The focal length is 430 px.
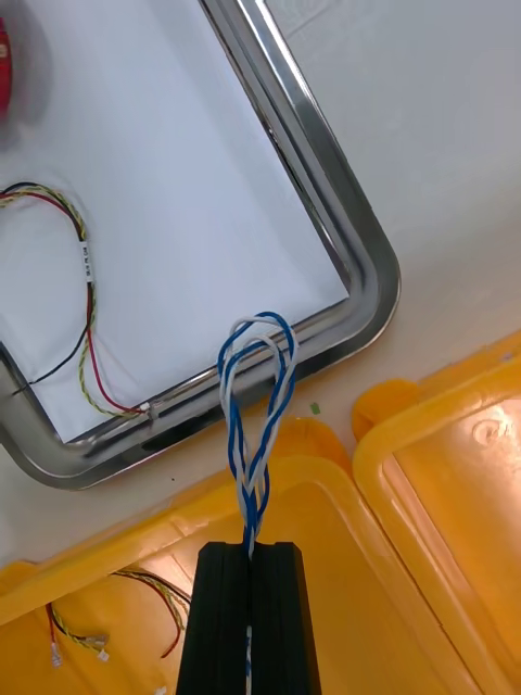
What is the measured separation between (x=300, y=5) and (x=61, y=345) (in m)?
0.24

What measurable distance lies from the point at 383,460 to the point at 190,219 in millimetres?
168

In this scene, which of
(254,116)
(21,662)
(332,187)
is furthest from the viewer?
(21,662)

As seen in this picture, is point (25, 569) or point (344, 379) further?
point (25, 569)

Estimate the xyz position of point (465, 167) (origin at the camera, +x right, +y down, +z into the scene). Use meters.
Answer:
(0.115, -0.097, 0.229)

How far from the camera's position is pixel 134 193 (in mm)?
248

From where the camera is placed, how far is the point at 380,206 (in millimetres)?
239

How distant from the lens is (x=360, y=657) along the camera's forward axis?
1.017 feet

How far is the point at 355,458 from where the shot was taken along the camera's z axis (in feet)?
0.67

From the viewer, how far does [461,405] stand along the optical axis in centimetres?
19.3

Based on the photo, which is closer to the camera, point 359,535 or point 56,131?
point 359,535

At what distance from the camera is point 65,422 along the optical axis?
0.29 meters

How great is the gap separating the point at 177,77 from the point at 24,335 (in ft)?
0.60

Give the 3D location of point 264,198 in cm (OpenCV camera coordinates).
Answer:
(0.7, -8.4, 24.1)

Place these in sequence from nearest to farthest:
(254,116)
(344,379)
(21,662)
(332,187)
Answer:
(332,187)
(254,116)
(344,379)
(21,662)

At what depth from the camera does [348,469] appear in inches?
8.27

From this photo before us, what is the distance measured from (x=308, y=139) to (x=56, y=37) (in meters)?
0.15

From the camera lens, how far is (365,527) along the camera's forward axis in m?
0.21

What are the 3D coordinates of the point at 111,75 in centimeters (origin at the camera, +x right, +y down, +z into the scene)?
(-7.8, -15.0, 23.5)

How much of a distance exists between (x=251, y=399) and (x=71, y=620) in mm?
249

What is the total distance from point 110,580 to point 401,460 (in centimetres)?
23.0

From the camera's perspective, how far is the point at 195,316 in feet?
0.86

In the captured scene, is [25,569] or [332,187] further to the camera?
[25,569]
